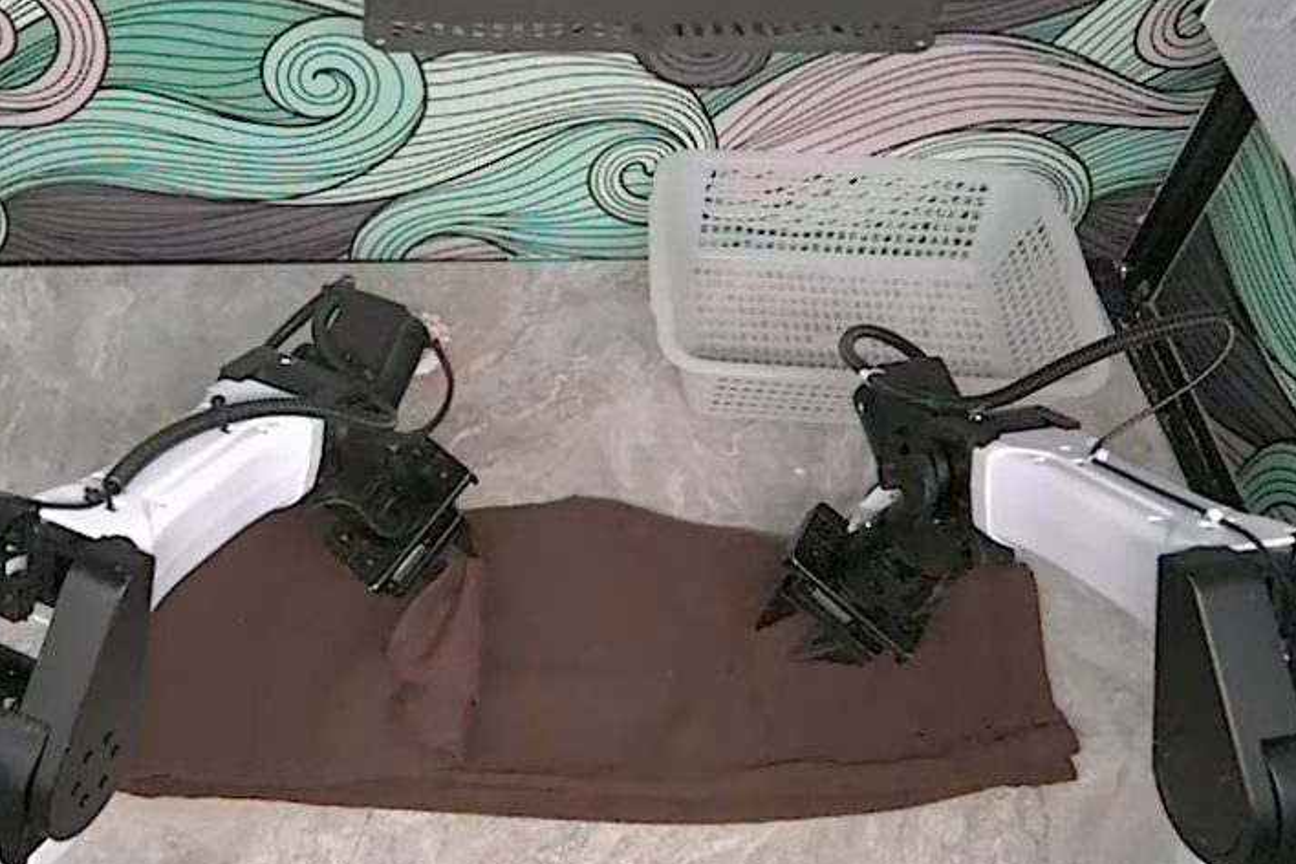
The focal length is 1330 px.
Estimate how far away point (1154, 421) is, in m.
1.148
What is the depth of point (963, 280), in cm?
122.9
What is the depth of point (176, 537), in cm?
60.0
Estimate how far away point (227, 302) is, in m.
1.222
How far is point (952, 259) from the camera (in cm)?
123.0
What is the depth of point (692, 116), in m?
1.188
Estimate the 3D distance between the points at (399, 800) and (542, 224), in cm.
56.6
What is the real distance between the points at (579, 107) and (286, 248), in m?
0.314
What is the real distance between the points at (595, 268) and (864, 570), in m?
0.486
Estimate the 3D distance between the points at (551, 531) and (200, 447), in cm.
46.0
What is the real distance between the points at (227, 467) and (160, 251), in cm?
66.8
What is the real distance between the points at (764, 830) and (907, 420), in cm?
30.0
